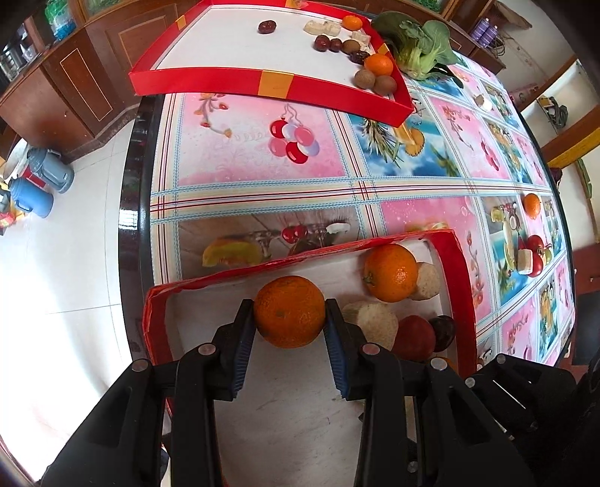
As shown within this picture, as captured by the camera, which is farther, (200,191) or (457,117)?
(457,117)

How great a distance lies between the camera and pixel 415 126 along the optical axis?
0.649 ft

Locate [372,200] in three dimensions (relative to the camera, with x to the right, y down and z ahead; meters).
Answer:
(0.065, -0.035, 0.168)

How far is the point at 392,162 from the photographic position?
7.07 inches

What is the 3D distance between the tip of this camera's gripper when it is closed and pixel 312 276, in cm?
2.4

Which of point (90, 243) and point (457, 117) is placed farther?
point (90, 243)

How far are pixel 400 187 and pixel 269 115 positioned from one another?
0.125 meters

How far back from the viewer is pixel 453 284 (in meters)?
0.146

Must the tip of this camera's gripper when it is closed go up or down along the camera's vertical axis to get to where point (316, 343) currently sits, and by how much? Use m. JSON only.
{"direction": "down", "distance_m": 0.025}

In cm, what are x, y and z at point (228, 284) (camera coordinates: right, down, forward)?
(-3.5, 2.2, 13.0)

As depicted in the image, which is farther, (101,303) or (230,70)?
(101,303)

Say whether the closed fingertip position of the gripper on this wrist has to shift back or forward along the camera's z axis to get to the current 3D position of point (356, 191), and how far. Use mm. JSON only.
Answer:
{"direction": "forward", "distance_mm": 37}

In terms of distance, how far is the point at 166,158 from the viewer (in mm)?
143

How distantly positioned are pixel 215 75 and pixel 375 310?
20.2cm

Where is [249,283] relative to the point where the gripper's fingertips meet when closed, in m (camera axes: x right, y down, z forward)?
(-0.022, -0.013, 0.002)

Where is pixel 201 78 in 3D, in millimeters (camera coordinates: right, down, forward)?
(-72, -138, 144)

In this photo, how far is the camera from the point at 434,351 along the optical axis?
131 mm

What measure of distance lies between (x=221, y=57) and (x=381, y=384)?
0.285 meters

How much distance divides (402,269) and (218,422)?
14.6 centimetres

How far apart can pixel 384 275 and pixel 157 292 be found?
11.7 cm

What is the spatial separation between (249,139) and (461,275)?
19.3 centimetres

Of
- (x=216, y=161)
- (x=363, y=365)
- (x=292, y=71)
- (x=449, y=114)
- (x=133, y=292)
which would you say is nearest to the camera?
(x=363, y=365)

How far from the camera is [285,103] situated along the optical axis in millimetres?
178

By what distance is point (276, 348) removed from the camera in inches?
4.98

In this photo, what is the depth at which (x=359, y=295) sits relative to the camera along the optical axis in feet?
0.467

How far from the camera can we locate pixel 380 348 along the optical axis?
0.248ft

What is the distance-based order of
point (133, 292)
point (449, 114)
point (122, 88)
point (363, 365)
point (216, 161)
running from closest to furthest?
point (363, 365) < point (133, 292) < point (216, 161) < point (449, 114) < point (122, 88)
